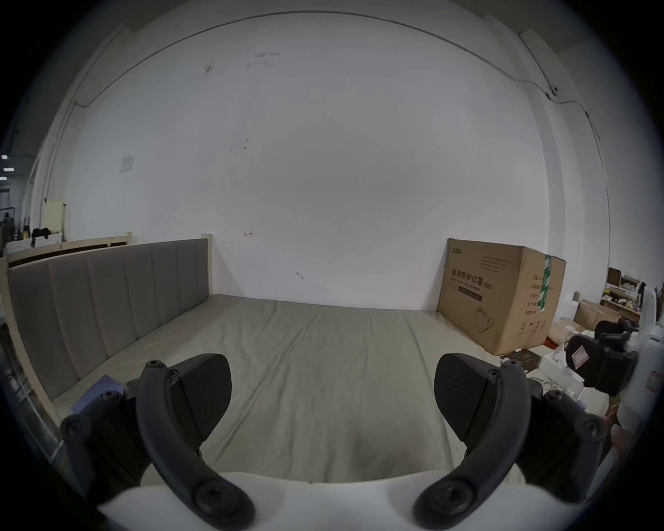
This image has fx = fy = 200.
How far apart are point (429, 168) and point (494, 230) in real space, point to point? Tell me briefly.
Close to 70.3 centimetres.

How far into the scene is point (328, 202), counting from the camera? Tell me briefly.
Depth: 108.8 centimetres.

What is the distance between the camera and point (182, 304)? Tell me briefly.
Estimated at 79.6 centimetres.

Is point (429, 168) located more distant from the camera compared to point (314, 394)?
yep

